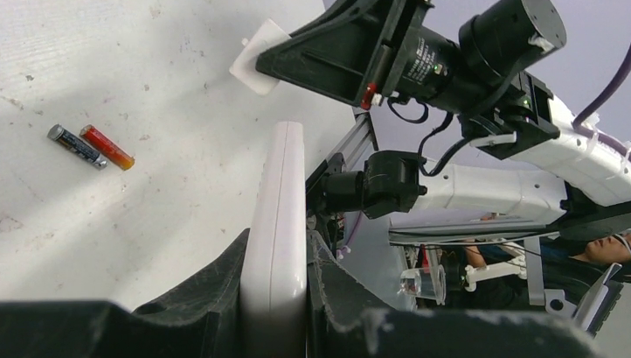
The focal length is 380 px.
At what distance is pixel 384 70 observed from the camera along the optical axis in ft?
0.956

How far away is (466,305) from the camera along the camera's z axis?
5.157ft

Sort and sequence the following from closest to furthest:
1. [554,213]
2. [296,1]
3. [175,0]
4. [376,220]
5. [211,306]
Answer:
[211,306], [175,0], [554,213], [296,1], [376,220]

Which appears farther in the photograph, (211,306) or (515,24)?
(515,24)

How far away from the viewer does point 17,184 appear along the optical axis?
0.732ft

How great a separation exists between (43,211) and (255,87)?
168mm

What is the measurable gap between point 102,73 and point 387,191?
1.187ft

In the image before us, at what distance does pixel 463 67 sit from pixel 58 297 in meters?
0.351

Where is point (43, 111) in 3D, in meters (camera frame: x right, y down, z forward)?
(-0.181, -0.045, 0.242)

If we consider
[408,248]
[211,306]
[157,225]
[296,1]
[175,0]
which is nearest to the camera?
[211,306]

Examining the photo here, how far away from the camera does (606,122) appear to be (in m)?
0.723

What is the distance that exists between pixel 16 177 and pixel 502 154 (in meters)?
0.398

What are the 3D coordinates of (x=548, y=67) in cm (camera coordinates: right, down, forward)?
(41.1, -19.6, 69.2)

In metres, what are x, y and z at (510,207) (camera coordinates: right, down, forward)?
(0.265, 0.040, 0.525)

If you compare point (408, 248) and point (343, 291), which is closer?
point (343, 291)

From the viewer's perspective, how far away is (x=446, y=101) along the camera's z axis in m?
0.341

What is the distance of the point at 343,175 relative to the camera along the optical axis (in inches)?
22.83

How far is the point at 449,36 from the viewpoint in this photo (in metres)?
0.719

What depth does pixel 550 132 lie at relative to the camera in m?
0.365

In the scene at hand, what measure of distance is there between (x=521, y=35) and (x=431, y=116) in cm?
52.6

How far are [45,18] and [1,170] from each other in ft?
0.361

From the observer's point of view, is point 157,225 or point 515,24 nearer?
point 515,24

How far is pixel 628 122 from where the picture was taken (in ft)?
2.334
